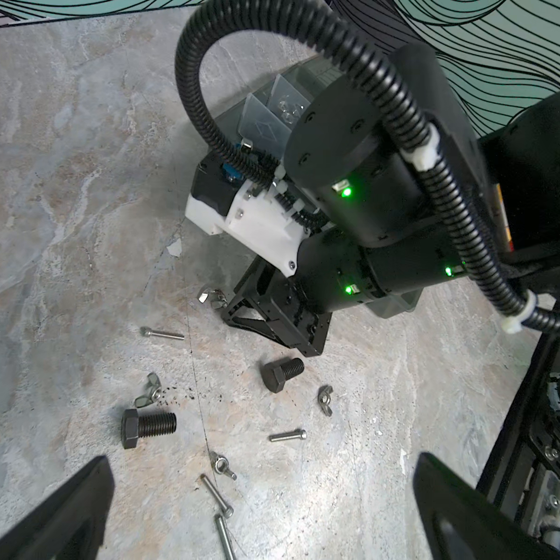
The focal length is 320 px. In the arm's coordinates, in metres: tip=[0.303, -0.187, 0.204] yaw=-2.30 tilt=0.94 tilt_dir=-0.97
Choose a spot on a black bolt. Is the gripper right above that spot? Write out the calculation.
Black bolt: pixel (157, 424)
Going straight down, the gripper lands at: (190, 449)
Error right in the image: about -0.030 m
Error up in the image: about 0.017 m
Image right, in the arm's axes = (cos(yaw), sin(yaw)) = (cos(-2.30), sin(-2.30)) = (-0.666, -0.746)
Image up, in the arm's axes = (-sin(yaw), cos(yaw)) = (0.746, -0.666)
Move = error right * image right + error up * image up = -0.030 * (-0.666, -0.746) + 0.017 * (0.746, -0.666) = (0.033, 0.011) m
Target = tip + move = (0.303, -0.187) + (0.033, 0.011) = (0.336, -0.176) m
Length of the move = sqrt(0.033^2 + 0.011^2) = 0.035 m
Lined up (within 0.02 m)? 0.035 >= 0.02, so no
